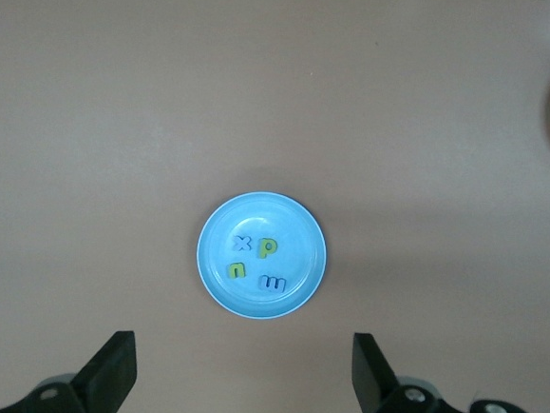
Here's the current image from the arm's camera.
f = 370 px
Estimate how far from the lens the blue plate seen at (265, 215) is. The camera is 585 mm from the blue plate seen at (265, 215).
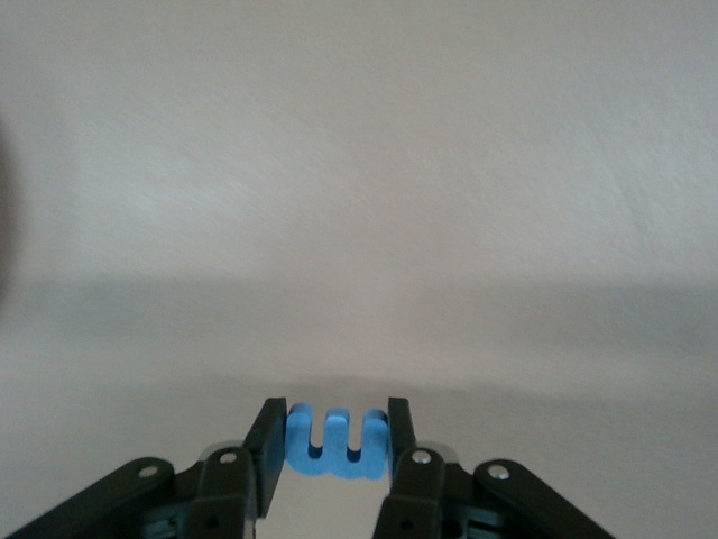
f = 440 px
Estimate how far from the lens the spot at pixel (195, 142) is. The camera is 210 mm from the spot at pixel (195, 142).
